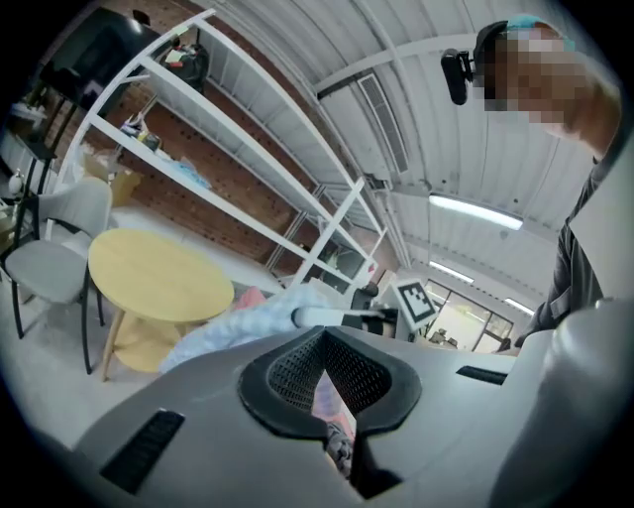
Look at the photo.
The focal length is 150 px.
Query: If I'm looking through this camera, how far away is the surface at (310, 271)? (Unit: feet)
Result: The image puts the surface at (310, 271) at a depth of 8.5 feet.
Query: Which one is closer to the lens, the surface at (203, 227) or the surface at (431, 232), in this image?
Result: Of the surface at (431, 232) and the surface at (203, 227), the one nearer the lens is the surface at (203, 227).
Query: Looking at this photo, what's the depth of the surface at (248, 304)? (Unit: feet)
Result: The z-distance from the camera to the surface at (248, 304) is 1.3 feet.
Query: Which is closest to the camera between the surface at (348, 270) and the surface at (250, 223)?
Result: Of the surface at (348, 270) and the surface at (250, 223), the shallower in depth is the surface at (250, 223).
